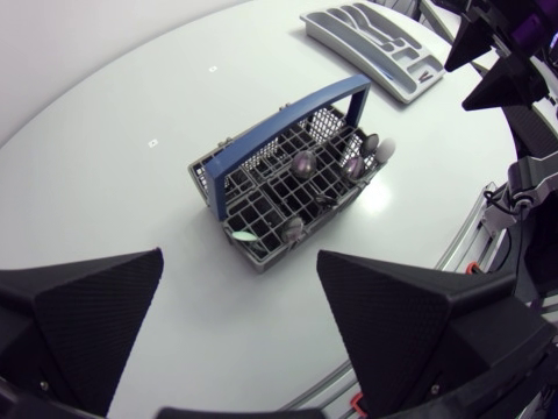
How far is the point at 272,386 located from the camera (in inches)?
12.70

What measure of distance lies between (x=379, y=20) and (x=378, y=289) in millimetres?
880

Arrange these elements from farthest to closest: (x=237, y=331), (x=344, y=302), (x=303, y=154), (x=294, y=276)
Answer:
(x=294, y=276) > (x=237, y=331) > (x=303, y=154) > (x=344, y=302)

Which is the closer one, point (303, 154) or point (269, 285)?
point (303, 154)

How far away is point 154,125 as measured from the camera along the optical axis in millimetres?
468

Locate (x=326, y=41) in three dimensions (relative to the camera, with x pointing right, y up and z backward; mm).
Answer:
(136, 423, -570)

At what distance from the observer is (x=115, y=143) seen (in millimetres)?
448

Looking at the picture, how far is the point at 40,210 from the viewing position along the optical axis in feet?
1.25

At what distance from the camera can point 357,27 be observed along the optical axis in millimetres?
605

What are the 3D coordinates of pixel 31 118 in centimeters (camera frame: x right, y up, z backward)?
(-69.8, 25.3, -47.0)

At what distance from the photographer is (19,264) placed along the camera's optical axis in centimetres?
33.4

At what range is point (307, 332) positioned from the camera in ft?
1.17

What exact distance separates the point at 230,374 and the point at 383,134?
504mm

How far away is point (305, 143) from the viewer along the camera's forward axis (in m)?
0.33

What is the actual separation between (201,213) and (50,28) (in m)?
0.61

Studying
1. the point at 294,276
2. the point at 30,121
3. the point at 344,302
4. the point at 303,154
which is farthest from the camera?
the point at 30,121

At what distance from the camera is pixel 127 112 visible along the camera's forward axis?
478 millimetres

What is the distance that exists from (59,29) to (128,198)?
50.3cm

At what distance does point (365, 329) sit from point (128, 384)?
1.358 feet

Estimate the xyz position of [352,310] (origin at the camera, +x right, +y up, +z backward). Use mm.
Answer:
(26, -35, -85)

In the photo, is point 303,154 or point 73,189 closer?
point 303,154

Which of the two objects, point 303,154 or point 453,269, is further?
point 453,269

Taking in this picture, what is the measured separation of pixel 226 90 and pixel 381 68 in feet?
1.31
